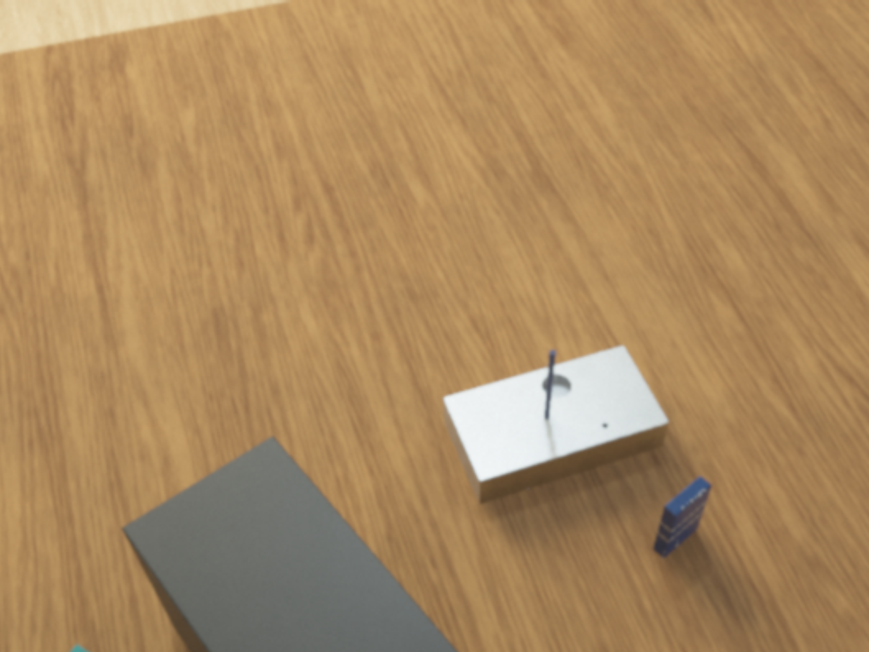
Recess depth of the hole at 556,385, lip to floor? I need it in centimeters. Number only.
0.8
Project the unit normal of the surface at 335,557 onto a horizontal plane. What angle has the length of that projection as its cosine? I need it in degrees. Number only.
90
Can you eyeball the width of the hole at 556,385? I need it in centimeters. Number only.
2.0
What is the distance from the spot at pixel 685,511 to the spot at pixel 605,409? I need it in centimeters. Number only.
9.5
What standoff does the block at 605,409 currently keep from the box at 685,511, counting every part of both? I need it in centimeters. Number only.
5.5
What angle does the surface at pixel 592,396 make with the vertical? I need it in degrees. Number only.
90
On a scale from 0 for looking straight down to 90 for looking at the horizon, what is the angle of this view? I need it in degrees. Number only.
41
